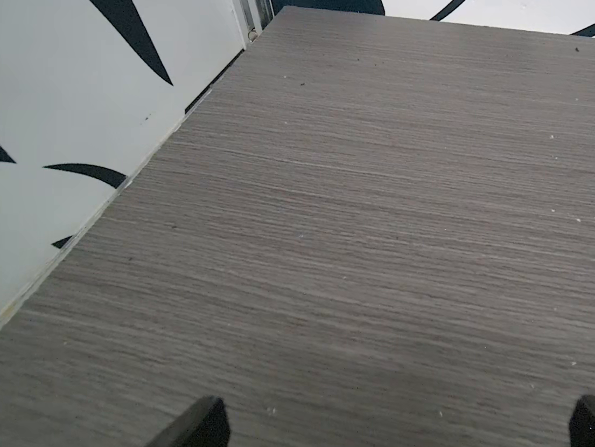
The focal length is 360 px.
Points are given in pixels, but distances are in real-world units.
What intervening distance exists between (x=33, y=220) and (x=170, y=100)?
5.96 inches

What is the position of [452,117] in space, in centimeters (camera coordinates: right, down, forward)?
(12.1, -7.8, 26.0)

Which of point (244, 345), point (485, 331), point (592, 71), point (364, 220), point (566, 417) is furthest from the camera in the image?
point (592, 71)

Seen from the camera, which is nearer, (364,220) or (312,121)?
(364,220)

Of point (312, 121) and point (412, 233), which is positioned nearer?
point (412, 233)

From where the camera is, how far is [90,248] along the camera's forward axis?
0.247m

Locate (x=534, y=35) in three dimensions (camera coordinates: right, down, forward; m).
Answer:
(0.235, -0.177, 0.311)

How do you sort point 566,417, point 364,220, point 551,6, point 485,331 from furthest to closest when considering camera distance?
point 551,6
point 364,220
point 485,331
point 566,417

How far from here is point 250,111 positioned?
308 mm

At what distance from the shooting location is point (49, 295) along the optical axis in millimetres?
233

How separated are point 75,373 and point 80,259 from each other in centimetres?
6.6

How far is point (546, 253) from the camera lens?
0.174 m

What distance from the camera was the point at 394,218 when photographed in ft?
0.698

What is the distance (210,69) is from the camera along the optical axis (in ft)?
1.424

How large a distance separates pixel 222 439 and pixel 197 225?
0.494ft

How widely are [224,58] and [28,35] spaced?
0.200m

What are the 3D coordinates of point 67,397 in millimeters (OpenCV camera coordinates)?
(-96, 71, 194)

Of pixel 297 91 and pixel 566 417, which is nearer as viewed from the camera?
pixel 566 417

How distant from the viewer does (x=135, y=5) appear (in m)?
0.342

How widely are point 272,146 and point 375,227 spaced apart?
0.349 ft

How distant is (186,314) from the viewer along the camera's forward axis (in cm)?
20.5

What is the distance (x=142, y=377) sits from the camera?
0.624 ft

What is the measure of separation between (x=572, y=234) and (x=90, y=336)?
260mm
